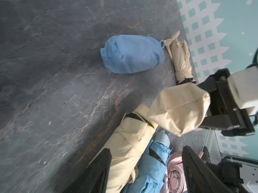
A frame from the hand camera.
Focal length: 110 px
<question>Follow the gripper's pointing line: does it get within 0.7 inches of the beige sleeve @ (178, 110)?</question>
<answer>nope</answer>
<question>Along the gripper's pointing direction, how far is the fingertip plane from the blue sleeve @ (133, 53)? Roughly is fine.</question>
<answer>6 inches</answer>
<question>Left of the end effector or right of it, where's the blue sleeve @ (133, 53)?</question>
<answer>left</answer>
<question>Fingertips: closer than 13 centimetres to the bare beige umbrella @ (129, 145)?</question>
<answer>yep</answer>
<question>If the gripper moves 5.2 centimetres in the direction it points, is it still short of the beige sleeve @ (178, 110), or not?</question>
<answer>nope</answer>
